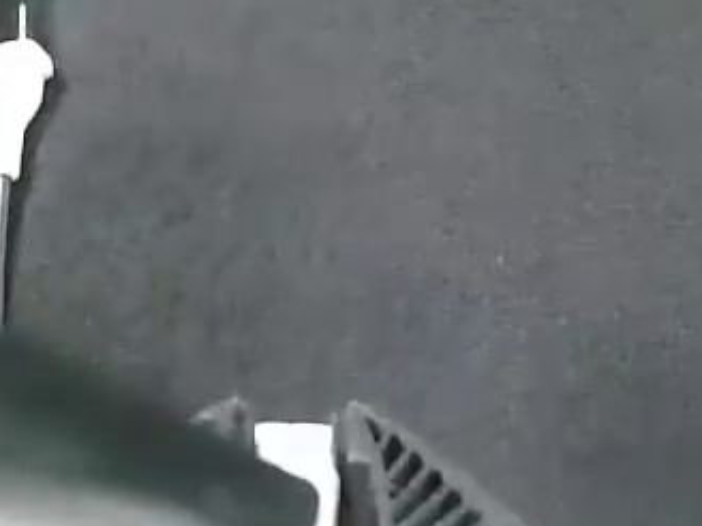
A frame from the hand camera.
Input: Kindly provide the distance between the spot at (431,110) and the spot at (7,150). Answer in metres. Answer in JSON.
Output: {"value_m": 0.11}
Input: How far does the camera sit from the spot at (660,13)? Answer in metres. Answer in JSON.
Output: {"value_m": 0.26}
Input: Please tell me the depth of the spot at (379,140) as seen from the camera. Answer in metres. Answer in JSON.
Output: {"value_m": 0.25}
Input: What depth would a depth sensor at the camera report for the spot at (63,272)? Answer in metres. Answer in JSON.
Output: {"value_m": 0.25}
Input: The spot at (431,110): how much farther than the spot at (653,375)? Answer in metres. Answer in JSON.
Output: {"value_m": 0.04}
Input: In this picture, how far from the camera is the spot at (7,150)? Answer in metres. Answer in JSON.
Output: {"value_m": 0.26}
